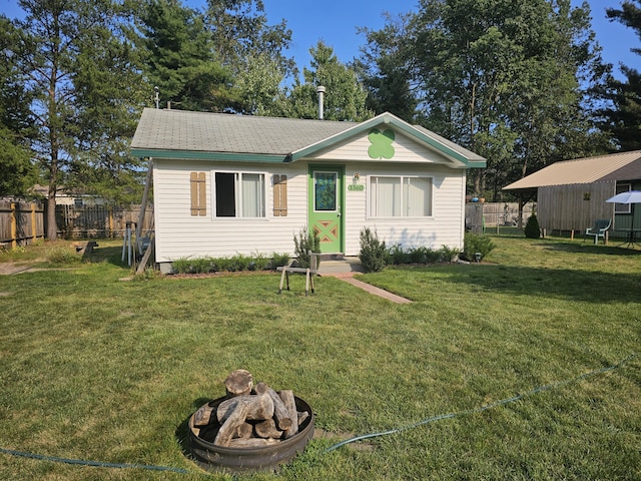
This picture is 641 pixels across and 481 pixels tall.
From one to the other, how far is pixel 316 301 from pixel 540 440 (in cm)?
402

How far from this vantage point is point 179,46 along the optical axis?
25.4 metres

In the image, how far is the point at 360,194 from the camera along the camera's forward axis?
10.3 meters

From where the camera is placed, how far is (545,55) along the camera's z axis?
96.1 feet

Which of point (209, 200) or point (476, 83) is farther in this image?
point (476, 83)

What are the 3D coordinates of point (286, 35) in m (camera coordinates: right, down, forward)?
(-3.00, -18.33, 36.59)

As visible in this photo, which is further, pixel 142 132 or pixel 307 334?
pixel 142 132

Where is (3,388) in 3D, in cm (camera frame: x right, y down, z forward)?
(-257, 120, 331)

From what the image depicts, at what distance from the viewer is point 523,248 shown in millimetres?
13750

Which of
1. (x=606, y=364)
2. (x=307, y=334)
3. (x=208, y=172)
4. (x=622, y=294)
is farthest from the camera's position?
(x=208, y=172)

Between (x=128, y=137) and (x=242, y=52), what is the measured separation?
20196 mm

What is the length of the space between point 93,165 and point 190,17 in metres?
14.9

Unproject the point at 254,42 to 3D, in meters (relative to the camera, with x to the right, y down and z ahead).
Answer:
(-5.67, -17.08, 35.31)

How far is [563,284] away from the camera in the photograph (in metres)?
7.52

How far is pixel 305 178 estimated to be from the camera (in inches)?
391

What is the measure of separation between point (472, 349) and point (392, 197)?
6.85 m

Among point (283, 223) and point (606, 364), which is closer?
point (606, 364)

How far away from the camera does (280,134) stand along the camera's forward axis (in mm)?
11047

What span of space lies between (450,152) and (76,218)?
17.5 meters

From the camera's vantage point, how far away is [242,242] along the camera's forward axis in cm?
953

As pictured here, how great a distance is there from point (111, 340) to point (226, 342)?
1.29 meters

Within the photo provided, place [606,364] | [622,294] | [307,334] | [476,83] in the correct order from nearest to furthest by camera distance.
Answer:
[606,364] → [307,334] → [622,294] → [476,83]

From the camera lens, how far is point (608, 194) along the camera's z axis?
17.1m
